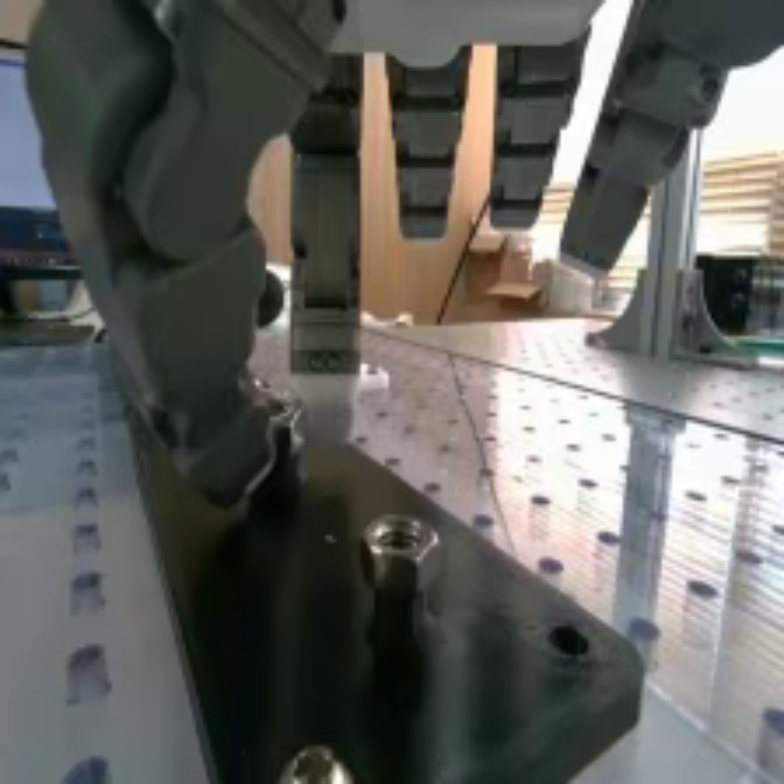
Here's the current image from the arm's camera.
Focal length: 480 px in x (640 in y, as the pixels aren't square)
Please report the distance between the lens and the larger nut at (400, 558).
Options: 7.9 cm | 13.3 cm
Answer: 7.9 cm
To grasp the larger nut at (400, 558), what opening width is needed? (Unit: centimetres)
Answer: 1.3 cm
